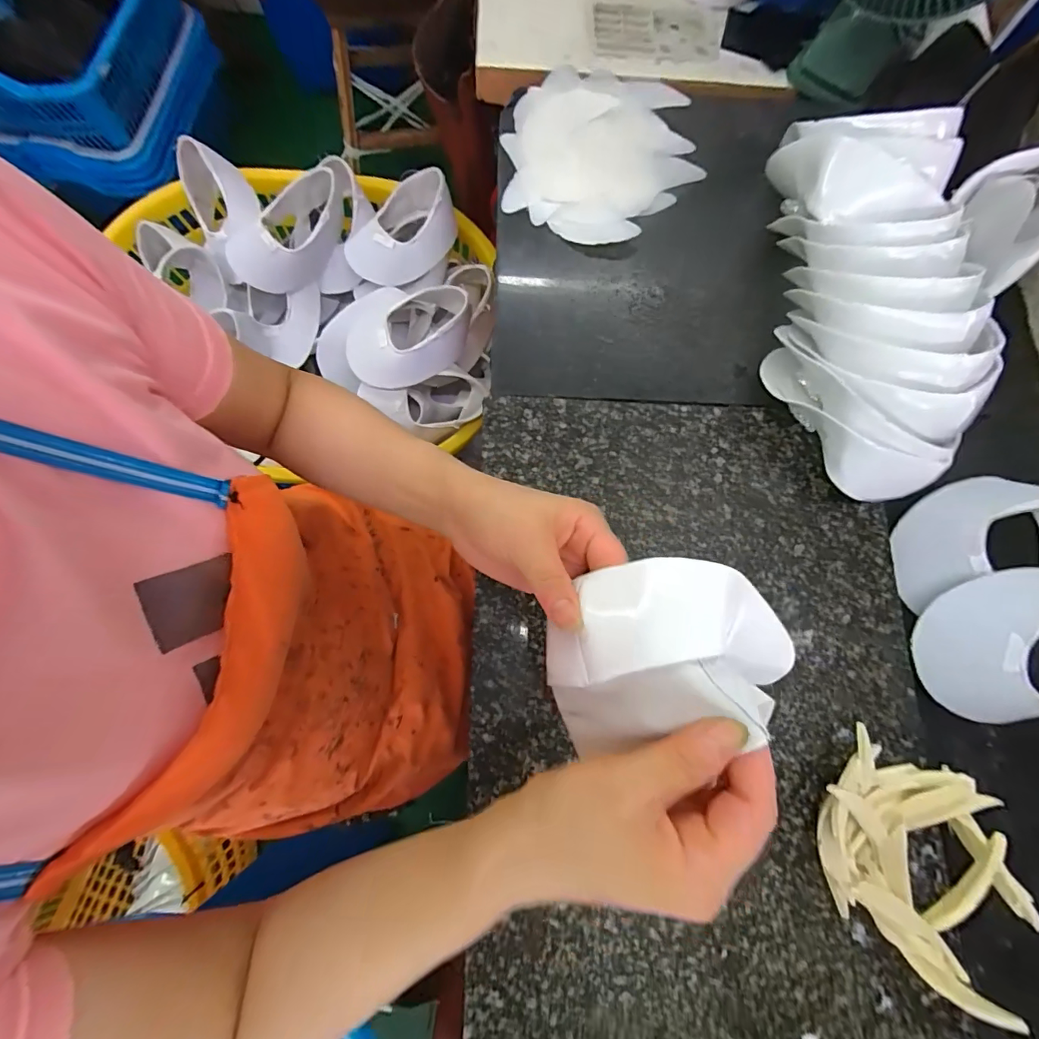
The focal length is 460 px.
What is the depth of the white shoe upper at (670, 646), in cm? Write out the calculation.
Opposite edges: (545, 657), (795, 657)
Physical size ≈ 12.6 cm
Size in the image = 795 − 545 = 250 px
Distance from the camera = focal length × physical size / size in the image = 460 × 12.6 / 250 = 23.2 cm
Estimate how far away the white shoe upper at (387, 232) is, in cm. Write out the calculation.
Opposite edges: (443, 175), (354, 272)
Physical size ≈ 18.9 cm
Size in the image = √((443 − 354)² + (272 − 175)²) = 132 px
Distance from the camera = focal length × physical size / size in the image = 460 × 18.9 / 132 = 65.9 cm
